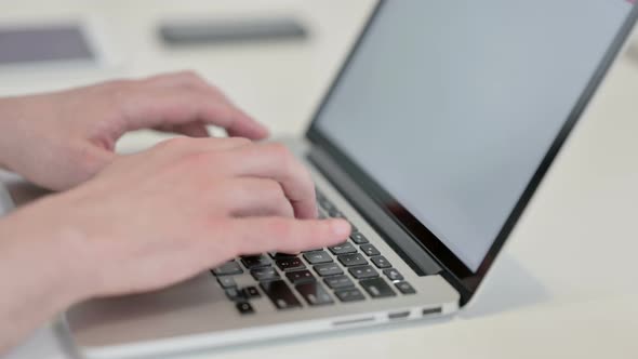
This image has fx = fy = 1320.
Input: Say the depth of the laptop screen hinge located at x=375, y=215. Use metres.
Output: 0.87 meters
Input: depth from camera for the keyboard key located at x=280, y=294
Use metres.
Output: 0.76 meters
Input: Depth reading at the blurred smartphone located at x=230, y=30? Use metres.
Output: 1.33 meters
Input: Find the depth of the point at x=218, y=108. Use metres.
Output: 0.93 meters
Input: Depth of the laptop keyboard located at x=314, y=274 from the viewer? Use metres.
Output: 0.78 meters
